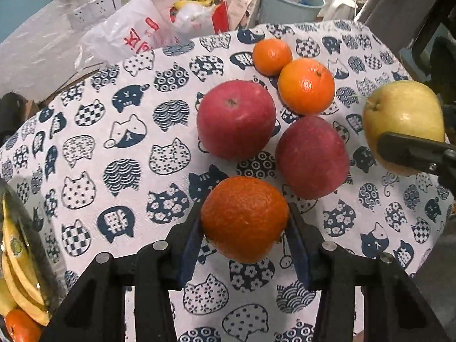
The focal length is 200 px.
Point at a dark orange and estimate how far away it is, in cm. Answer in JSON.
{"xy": [244, 219], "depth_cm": 8.7}
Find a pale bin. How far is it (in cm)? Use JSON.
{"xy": [287, 7], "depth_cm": 51.8}
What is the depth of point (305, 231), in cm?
8.7
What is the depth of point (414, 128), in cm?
8.6
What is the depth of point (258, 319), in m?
0.136
